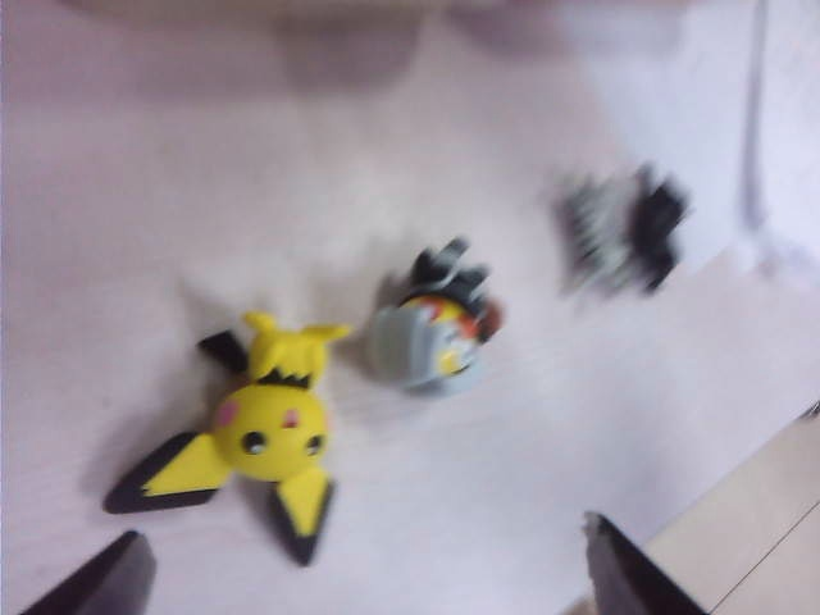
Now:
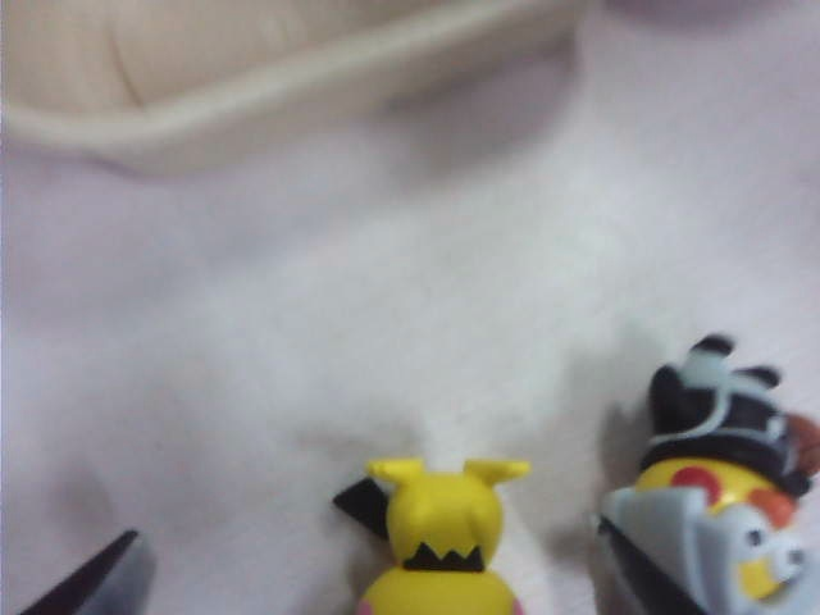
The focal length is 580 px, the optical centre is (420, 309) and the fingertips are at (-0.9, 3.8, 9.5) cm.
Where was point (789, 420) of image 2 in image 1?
[487, 297]
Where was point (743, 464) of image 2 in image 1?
[455, 303]
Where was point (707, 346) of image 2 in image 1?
[452, 248]
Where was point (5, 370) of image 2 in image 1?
out of view
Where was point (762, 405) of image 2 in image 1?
[473, 280]
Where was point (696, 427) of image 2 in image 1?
[435, 282]
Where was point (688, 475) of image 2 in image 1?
[424, 305]
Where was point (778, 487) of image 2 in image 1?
[470, 323]
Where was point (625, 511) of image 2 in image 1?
[385, 321]
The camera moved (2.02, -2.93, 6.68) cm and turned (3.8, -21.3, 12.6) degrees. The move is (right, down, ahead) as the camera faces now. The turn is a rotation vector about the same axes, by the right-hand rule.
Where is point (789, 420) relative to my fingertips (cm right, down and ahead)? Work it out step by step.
In image 1: (487, 297)
Lens distortion: small
Corrected for the turn = (487, 297) rotated by (-3.8, 21.3, -12.6) degrees = (725, 295)
Shift in y = 295 − 420 = -125 px
Pixels from centre = 295 − 309 = -14 px
Depth = (focal length × move down − pixels from centre × move ahead) ÷ shift = (580 × (-2.93) − (-14) × 6.68) ÷ (-125) = (-1699.4 − (-93.52)) ÷ (-125) = -1605.88 ÷ (-125) = 12.8 cm
Right of the camera = (x − centre x) × depth ÷ focal length = (789 − 420) × 12.8 ÷ 580 = 8.1 cm
Down from the camera = (y − centre y) × depth ÷ focal length = (420 − 309) × 12.8 ÷ 580 = 2.4 cm
Offset = (right, down, depth) − fingertips = (8.1, 2.4, 12.8) − (-0.9, 3.8, 9.5) = (9.0, -1.4, 3.3) cm
Would the fingertips close on that exact spot? no
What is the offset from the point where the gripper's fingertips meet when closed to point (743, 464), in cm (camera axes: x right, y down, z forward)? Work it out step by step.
In image 1: (455, 303)
Lens distortion: small
Corrected for the turn = (455, 303) rotated by (-3.8, 21.3, -12.6) degrees = (688, 309)
Shift in y = 309 − 464 = -155 px
Pixels from centre = 309 − 309 = 0 px
Depth = (focal length × move down − pixels from centre × move ahead) ÷ shift = (580 × (-2.93) − 0 × 6.68) ÷ (-155) = (-1699.4 − 0) ÷ (-155) = -1699.4 ÷ (-155) = 11.0 cm
Right of the camera = (x − centre x) × depth ÷ focal length = (743 − 420) × 11.0 ÷ 580 = 6.1 cm
Down from the camera = (y − centre y) × depth ÷ focal length = (464 − 309) × 11.0 ÷ 580 = 2.9 cm
Offset = (right, down, depth) − fingertips = (6.1, 2.9, 11.0) − (-0.9, 3.8, 9.5) = (7.0, -0.9, 1.5) cm
Would the fingertips close on that exact spot? no
